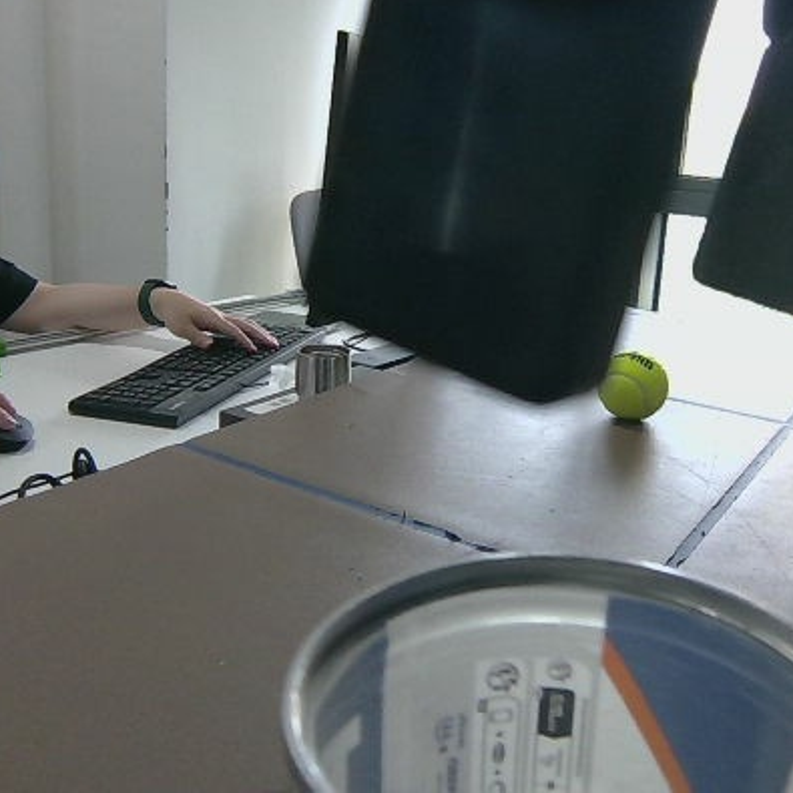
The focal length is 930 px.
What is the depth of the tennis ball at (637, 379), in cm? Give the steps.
Actual span ~ 6.4 cm
Edge pixels: (621, 418), (648, 356)
Apparent span = sqrt((648 - 621)**2 + (418 - 356)**2) = 68 px
Distance from the camera = focal length * actual span / apparent span = 930 * 6.4 / 68 = 87.5 cm
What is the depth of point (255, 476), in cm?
70.1
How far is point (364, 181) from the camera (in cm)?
13.7
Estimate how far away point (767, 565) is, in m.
0.61
